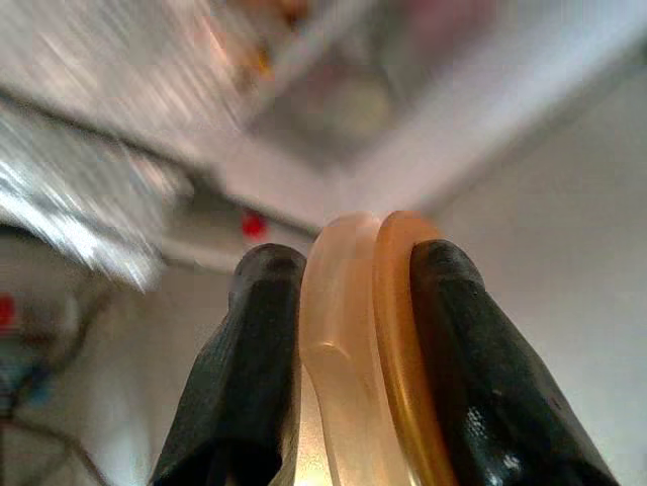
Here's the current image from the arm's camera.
- Which object lies further away from the lens, pixel (427, 446) or pixel (16, 75)? Tell me briefly.
- Pixel (16, 75), I'd say.
- What's the z-distance of pixel (590, 362) from the camera? Tell me briefly.
- Approximately 0.572 metres.
- Compared with pixel (92, 239), is pixel (271, 71) closer to the camera?
- no
- How much is the distance from pixel (105, 199) to pixel (141, 52)? Tell me briefly.
- Straight line: 0.097 metres.
- Let me check the distance from pixel (92, 239) to pixel (427, 446). Answer in a sentence.
- I'd say 0.260 metres.
